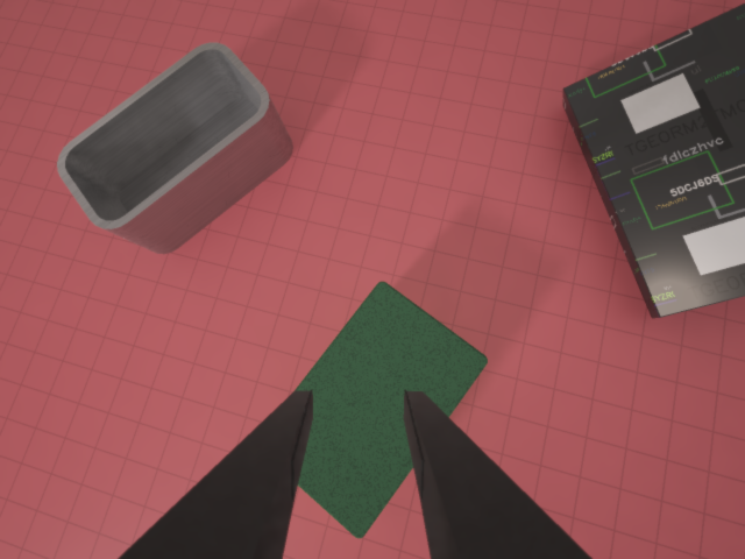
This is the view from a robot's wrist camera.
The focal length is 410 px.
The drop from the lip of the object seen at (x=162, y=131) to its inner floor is 4 centimeters.
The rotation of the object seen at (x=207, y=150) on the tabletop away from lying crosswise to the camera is 40°.
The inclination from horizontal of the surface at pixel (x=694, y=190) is 21°.
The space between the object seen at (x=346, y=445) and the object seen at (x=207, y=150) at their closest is 10 centimeters.
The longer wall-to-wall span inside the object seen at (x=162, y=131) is 10 centimeters.
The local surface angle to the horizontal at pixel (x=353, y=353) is 0°.
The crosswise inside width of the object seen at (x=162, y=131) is 5 centimeters.
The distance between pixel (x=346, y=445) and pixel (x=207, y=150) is 18 centimeters.
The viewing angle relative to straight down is 13°.
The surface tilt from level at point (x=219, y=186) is 90°.
